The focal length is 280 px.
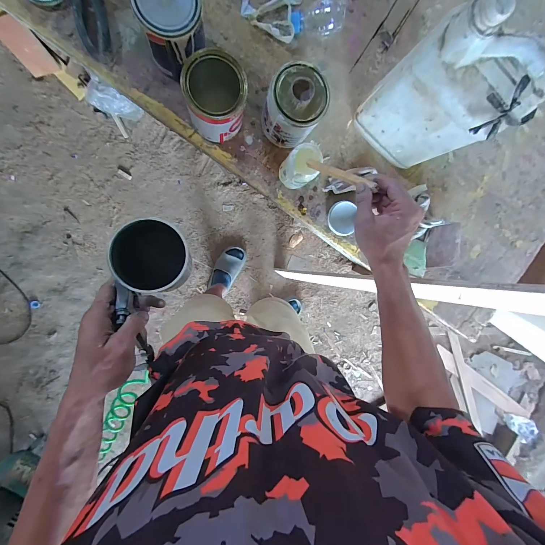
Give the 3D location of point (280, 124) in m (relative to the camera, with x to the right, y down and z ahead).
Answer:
(0.015, -0.275, 0.520)

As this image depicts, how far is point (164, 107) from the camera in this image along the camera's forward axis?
0.57m

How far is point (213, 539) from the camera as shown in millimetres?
173

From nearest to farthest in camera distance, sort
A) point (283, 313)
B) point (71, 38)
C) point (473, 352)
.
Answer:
point (71, 38) < point (283, 313) < point (473, 352)

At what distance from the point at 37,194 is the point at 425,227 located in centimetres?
161.3

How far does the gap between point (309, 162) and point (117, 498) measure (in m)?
0.52

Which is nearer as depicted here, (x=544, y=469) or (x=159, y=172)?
(x=159, y=172)

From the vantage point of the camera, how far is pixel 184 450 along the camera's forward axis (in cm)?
25.1

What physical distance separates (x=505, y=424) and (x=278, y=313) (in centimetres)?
190.7

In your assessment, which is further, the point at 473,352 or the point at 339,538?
the point at 473,352

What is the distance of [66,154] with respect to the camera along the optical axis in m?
1.28

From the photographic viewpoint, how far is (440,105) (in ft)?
1.44

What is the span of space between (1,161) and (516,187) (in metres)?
1.95

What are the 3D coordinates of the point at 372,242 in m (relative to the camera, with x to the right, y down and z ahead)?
(0.149, -0.045, 0.418)

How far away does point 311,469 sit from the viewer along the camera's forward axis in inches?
8.48

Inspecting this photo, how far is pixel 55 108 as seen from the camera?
1.23 meters

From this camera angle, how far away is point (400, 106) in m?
0.49

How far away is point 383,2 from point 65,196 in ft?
4.67

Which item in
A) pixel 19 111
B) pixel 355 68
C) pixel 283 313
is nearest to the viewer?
pixel 355 68

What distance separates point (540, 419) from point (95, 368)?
102.48 inches

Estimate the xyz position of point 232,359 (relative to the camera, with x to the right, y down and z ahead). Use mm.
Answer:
(-60, 130, 417)

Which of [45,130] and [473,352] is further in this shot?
[473,352]

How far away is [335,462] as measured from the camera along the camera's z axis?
0.23 metres
